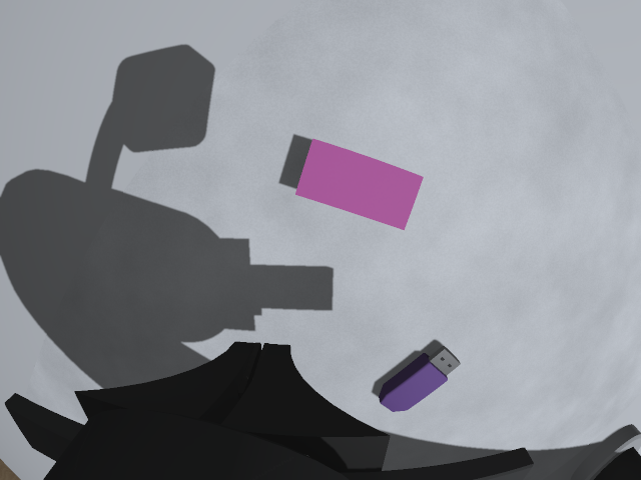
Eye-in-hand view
how about the plug located at (418, 380), is it farther than 53 millimeters from the camera
Answer: Yes.
how about the block located at (359, 184), is it farther than 200 millimeters from the camera
Answer: No.
how about the spot at (410, 164), is it farther than 75 millimeters from the camera
Answer: Yes.
how about the spot at (453, 353), is it farther than 200 millimeters from the camera
Answer: No.
